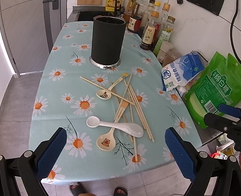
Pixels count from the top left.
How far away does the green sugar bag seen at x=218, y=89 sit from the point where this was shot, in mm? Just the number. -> 264
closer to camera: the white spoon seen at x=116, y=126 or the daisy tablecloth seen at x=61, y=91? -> white spoon
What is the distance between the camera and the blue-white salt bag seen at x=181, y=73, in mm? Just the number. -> 385
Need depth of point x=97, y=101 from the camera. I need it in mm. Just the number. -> 327
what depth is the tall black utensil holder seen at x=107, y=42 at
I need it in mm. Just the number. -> 345
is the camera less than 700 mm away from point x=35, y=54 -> no
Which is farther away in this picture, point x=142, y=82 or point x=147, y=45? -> point x=147, y=45
